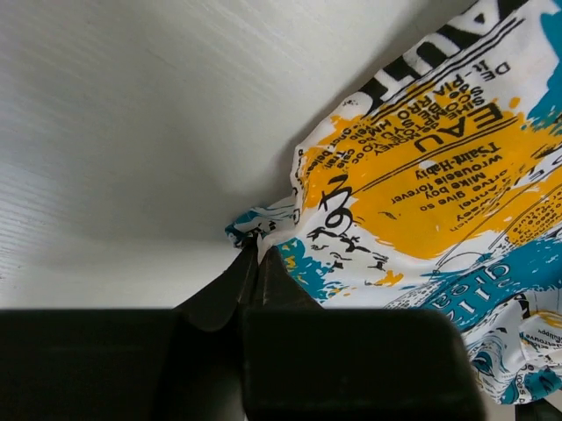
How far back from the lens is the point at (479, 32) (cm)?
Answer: Around 10 cm
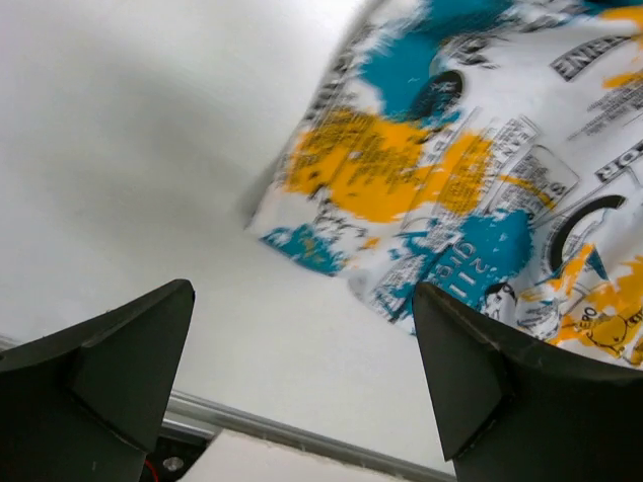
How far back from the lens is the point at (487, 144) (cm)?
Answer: Around 30 cm
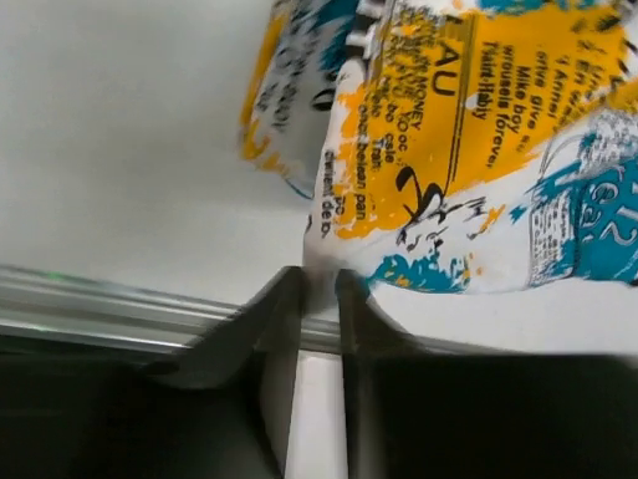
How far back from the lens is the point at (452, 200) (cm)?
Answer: Around 17 cm
